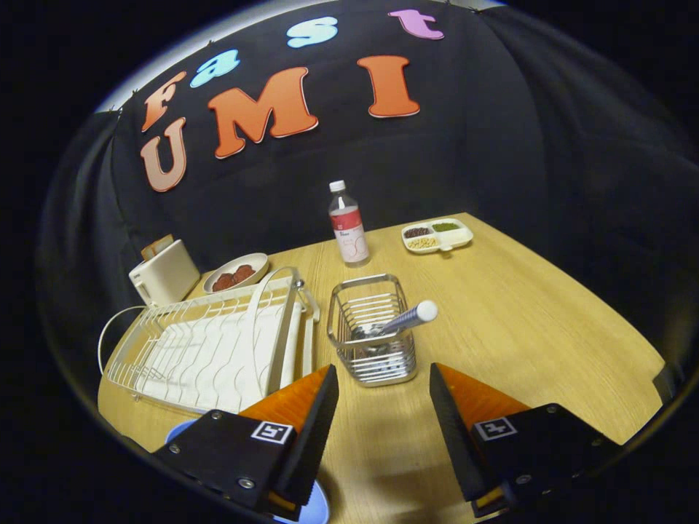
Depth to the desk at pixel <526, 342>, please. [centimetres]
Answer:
About 20.0 centimetres.
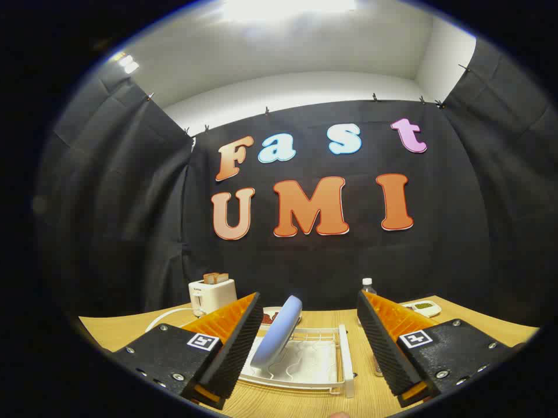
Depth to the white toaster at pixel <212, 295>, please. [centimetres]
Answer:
About 53.8 centimetres.
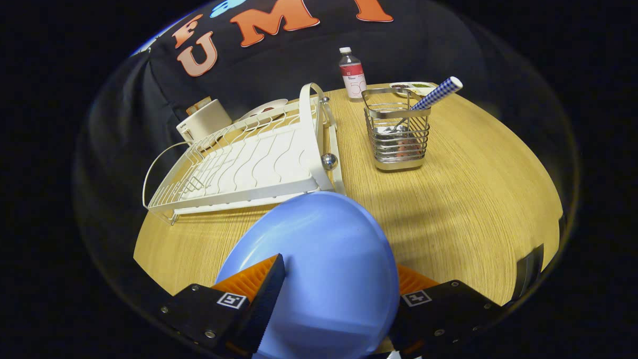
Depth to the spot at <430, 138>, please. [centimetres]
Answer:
About 23.7 centimetres.
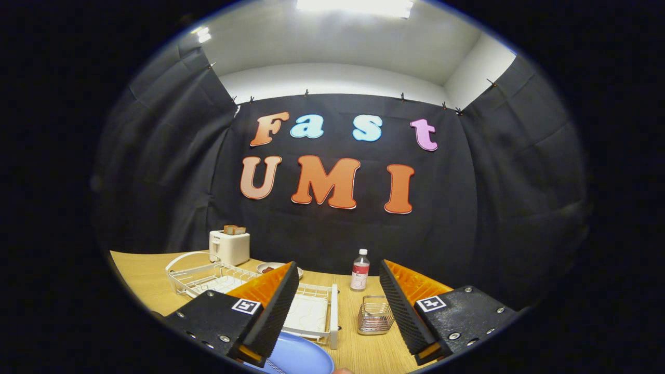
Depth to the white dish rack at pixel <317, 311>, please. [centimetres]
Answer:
About 32.0 centimetres.
